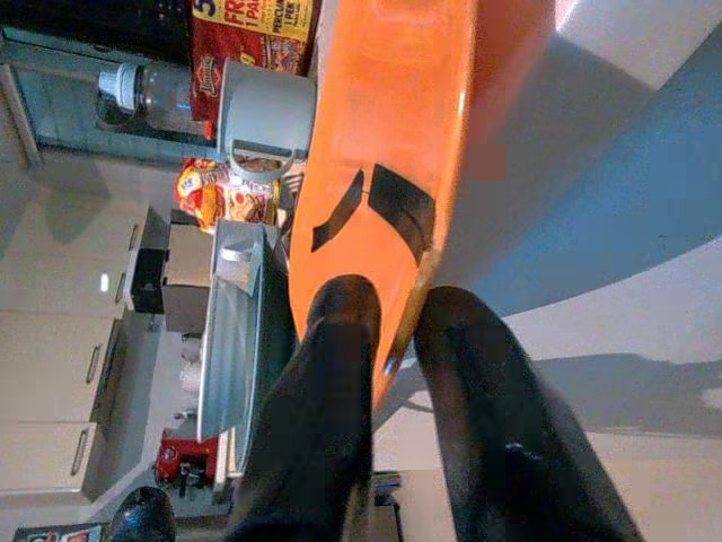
> What's the distance from my viewpoint to the spot at x=458, y=480? Tell me briefly.
About 6.7 cm.
> Which is at a greater distance from the camera, the spot at x=491, y=318 or the spot at x=591, y=201? Tell me briefly.
the spot at x=591, y=201
> Compute the depth of the spot at x=569, y=220 in camera coordinates. Tell me briefly.
Looks like 15.5 cm.
> I need to know which is nearer the camera, the spot at x=639, y=204 or the spot at x=248, y=470. Tell me briefly.
The spot at x=248, y=470, by the look of it.
> Based on this photo, what's the distance between the spot at x=591, y=201 and the spot at x=458, y=480? Tell me briefly.
Just about 11.5 cm.
> Now find how far the spot at x=639, y=204 is from the spot at x=491, y=318. Answer in a sentence.
That's roughly 10.7 cm.
